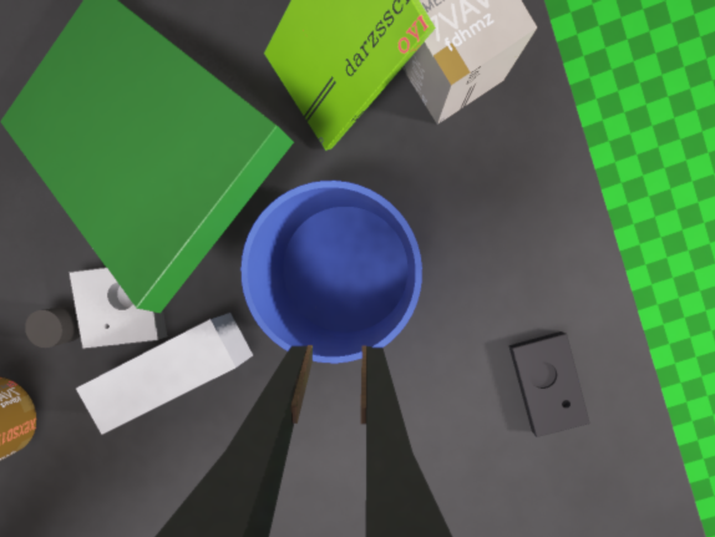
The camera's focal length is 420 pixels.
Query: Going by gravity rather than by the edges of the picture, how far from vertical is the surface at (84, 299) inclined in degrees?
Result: 90
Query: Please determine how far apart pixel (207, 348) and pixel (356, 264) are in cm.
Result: 12.2
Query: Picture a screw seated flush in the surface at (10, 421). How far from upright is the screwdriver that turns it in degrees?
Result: 90
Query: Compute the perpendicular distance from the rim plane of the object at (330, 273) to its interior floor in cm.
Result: 7.9
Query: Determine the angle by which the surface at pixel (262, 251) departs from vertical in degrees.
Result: 0
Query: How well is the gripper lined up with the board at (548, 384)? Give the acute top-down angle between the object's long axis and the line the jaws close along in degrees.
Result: 73
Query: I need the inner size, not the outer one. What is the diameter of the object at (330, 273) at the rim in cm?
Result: 9.6
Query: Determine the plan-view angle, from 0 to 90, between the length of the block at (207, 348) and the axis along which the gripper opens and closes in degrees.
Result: 28
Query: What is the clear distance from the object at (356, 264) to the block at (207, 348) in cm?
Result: 4.5
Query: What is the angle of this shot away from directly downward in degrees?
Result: 4
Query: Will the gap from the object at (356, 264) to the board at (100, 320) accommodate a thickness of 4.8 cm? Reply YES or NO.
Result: YES
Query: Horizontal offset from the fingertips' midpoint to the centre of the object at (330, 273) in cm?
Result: 3.0
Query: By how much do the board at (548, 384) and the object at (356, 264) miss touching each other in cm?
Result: 8.6
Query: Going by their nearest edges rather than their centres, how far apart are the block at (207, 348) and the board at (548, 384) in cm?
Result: 19.9
